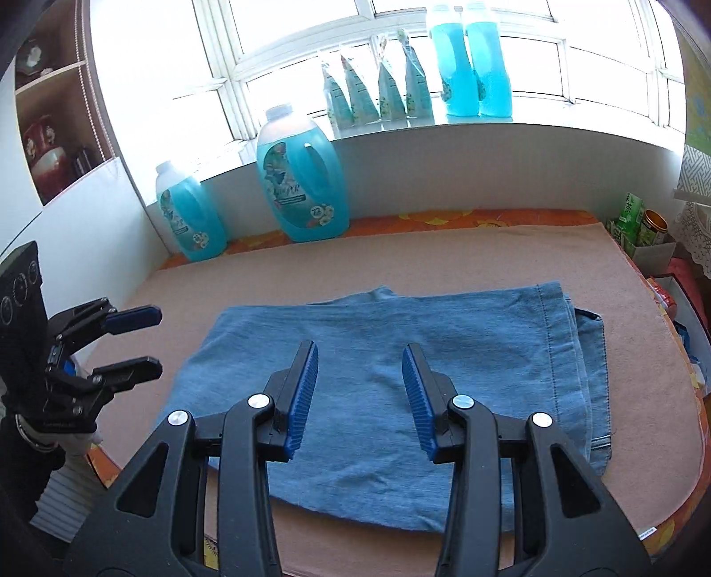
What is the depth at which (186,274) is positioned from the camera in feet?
1.970

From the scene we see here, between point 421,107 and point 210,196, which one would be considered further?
point 210,196

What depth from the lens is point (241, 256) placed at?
579 mm

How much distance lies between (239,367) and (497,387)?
0.292 metres

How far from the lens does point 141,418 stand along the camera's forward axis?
282mm

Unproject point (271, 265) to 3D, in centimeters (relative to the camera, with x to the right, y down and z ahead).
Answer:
(-15.8, -3.6, 50.9)

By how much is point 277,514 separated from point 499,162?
0.602 m

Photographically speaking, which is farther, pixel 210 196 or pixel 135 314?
pixel 210 196

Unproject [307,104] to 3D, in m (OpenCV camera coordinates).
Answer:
(-0.219, -0.828, 1.074)

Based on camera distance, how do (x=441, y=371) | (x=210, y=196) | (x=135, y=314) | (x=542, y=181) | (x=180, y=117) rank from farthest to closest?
(x=180, y=117)
(x=210, y=196)
(x=542, y=181)
(x=441, y=371)
(x=135, y=314)

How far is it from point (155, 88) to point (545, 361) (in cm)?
119.9

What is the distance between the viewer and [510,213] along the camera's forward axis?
46.5 cm

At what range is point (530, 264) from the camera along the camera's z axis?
34.9 centimetres

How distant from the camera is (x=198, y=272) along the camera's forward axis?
0.583m

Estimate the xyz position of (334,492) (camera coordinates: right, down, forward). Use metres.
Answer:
(-0.017, 0.171, 0.181)

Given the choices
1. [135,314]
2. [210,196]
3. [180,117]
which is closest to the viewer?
[135,314]

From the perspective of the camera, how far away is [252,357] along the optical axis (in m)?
0.330

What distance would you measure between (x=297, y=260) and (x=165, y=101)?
836 millimetres

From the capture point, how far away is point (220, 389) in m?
0.294

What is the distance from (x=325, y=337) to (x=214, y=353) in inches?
6.42

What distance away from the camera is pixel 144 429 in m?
0.265

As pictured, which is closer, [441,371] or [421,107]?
[441,371]

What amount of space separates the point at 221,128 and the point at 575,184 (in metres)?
1.376
